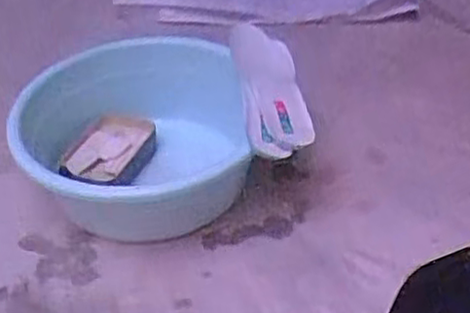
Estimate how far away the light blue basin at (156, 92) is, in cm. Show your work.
Edge pixels: (7, 138), (248, 140)
Physical size ≈ 30.8 cm
Size in the image = √((248 − 7)² + (140 − 138)²) = 241 px
Focal length ≈ 710 px
Distance from the camera = focal length × physical size / size in the image = 710 × 30.8 / 241 = 90.7 cm
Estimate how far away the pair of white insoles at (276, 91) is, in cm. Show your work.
Edge pixels: (254, 25), (282, 159)
Physical size ≈ 17.1 cm
Size in the image = √((282 − 254)² + (159 − 25)²) = 137 px
Distance from the camera = focal length × physical size / size in the image = 710 × 17.1 / 137 = 88.6 cm
